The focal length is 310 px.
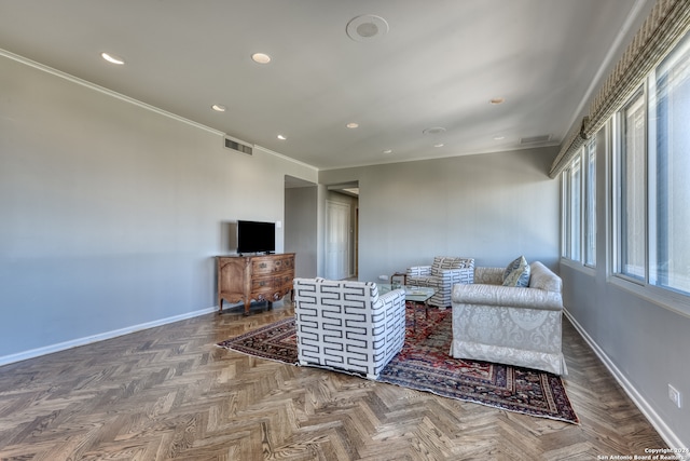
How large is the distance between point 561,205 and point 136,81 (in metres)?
6.33

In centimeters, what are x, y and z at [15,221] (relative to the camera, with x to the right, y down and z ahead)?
(-308, -8, 287)

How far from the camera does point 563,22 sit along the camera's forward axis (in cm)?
225

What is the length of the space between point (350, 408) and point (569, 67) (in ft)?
11.5

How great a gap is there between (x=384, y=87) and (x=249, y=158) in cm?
301

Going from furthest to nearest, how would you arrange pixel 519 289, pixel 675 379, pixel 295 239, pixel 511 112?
pixel 295 239, pixel 511 112, pixel 519 289, pixel 675 379

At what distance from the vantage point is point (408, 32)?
2.38m

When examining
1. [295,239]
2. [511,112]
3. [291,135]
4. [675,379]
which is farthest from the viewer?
[295,239]

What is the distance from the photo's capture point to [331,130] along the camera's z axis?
4.64m

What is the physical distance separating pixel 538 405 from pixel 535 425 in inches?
10.7

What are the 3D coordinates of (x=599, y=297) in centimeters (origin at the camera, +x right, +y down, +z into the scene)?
(256, 67, 308)

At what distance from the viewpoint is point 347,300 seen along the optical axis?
2.55m

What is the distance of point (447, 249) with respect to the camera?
608cm

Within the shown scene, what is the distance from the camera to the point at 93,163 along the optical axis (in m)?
3.40

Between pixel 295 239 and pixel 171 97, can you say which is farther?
pixel 295 239

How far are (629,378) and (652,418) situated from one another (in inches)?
18.0

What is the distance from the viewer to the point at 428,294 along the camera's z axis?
3645 mm

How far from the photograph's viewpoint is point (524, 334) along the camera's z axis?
104 inches

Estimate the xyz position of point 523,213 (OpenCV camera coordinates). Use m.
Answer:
(3.21, -0.31, 5.52)

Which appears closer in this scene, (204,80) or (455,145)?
(204,80)

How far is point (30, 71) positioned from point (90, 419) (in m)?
3.21

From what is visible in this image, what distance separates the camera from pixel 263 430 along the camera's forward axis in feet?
6.20
